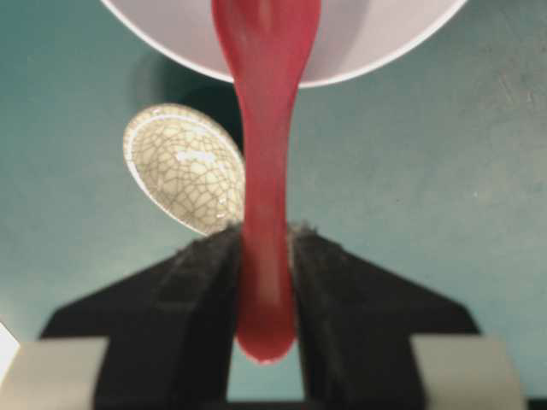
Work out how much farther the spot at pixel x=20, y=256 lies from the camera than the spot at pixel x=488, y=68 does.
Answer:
around 13 cm
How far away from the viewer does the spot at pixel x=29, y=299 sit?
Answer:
around 42 cm
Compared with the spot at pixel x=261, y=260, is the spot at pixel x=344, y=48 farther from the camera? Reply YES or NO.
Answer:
YES
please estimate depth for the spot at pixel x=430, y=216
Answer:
around 31 cm
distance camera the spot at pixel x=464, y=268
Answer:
around 34 cm
